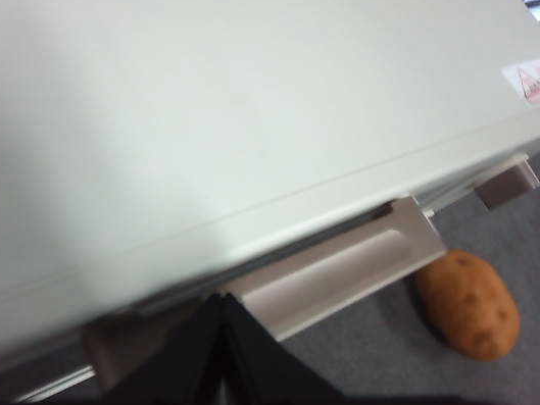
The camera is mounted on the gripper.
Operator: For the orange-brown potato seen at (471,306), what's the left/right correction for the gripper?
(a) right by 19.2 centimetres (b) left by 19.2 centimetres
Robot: (a) right by 19.2 centimetres
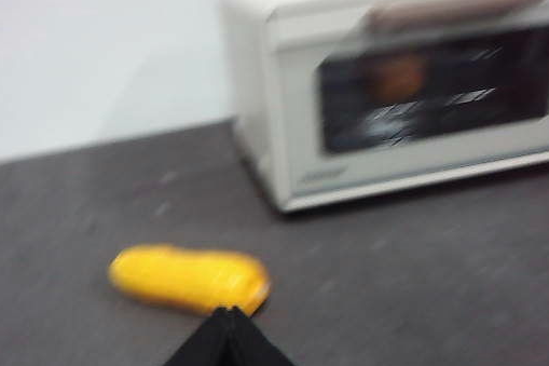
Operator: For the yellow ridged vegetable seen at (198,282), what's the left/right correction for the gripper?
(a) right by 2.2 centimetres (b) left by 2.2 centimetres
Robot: (b) left by 2.2 centimetres
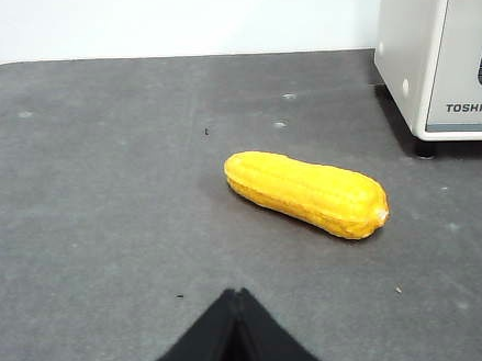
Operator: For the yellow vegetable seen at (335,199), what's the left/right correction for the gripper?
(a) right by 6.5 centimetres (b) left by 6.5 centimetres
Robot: (a) right by 6.5 centimetres
